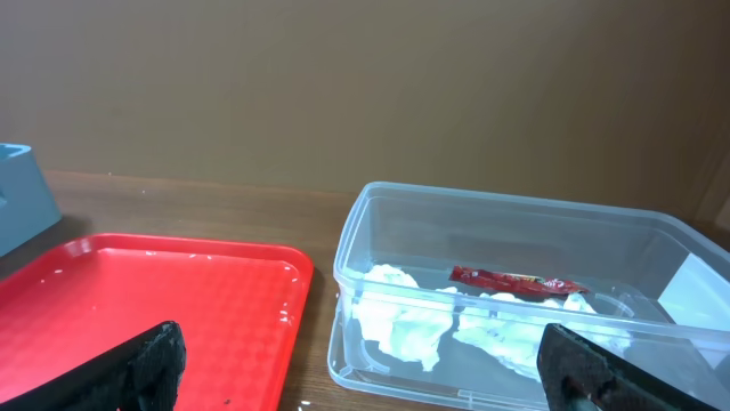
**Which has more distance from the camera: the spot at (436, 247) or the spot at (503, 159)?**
The spot at (503, 159).

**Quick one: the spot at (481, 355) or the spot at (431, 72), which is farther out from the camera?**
The spot at (431, 72).

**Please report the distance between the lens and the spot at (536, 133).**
56.4 centimetres.

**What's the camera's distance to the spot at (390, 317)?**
33.5 centimetres.

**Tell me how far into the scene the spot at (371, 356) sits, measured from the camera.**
31.3 centimetres.

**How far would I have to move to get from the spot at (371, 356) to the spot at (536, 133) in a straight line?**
43.3 centimetres.

